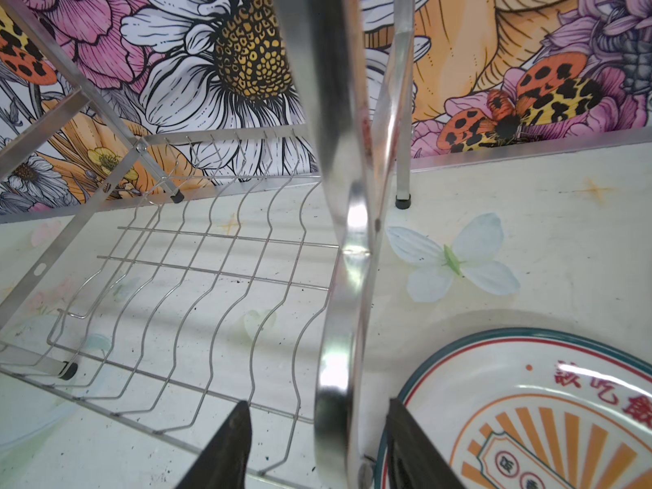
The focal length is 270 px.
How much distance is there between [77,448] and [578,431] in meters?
0.38

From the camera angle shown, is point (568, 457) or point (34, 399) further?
point (34, 399)

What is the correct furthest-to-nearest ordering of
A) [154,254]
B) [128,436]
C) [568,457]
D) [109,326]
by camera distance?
[154,254] > [109,326] > [128,436] > [568,457]

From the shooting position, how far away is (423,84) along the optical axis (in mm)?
294

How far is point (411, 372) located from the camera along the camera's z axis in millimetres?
208

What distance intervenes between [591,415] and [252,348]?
241 mm

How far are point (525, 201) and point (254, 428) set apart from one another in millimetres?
310

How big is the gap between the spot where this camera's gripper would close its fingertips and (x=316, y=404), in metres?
0.02

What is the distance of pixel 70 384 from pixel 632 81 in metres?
0.62

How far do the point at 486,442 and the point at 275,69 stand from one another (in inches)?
13.69

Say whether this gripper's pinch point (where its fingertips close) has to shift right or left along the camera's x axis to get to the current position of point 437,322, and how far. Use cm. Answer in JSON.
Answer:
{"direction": "right", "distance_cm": 9.5}

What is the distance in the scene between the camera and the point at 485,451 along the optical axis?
170 mm

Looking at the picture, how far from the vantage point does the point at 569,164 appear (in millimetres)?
285

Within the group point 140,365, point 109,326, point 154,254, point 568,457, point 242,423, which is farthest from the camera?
point 154,254

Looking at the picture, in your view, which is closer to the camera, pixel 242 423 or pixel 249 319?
pixel 242 423

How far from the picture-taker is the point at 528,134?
13.04 inches

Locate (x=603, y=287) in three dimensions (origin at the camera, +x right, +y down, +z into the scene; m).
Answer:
(0.212, 0.031, 0.215)

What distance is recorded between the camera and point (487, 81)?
289 millimetres

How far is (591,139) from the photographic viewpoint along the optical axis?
316mm

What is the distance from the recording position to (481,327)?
0.22 metres

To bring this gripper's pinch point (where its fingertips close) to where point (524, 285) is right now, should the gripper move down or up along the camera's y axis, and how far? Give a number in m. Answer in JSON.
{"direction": "up", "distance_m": 0.023}

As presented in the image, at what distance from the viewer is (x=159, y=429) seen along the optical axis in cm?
22.0

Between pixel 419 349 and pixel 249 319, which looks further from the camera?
pixel 249 319

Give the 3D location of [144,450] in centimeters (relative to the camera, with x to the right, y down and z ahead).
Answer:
(-15.0, 15.9, 21.2)

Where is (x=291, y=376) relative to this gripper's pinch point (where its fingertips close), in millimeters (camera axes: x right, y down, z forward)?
(-25, 48, 130)

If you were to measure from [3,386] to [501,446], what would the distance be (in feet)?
1.54

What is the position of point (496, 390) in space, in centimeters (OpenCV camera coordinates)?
(11.5, 9.2, 18.4)
